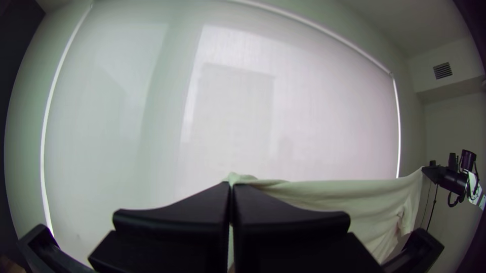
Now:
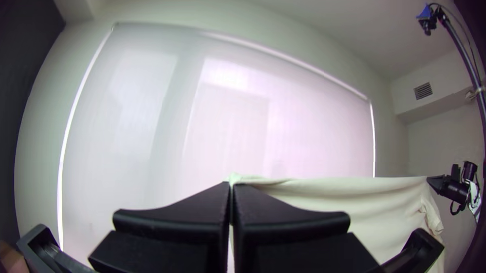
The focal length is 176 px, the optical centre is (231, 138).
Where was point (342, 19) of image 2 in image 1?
out of view
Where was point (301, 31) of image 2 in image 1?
out of view
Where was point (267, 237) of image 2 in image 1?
on the gripper
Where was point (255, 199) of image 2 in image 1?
on the gripper
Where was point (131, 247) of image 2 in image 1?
on the gripper
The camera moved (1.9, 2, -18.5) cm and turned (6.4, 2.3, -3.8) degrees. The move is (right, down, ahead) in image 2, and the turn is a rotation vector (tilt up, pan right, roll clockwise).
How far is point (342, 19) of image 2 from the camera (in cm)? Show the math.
Same point in image 1: out of view, so can't triangulate
Depth: about 80.8 cm
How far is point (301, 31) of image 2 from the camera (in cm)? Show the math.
Same point in image 1: out of view, so can't triangulate
Depth: about 92.2 cm
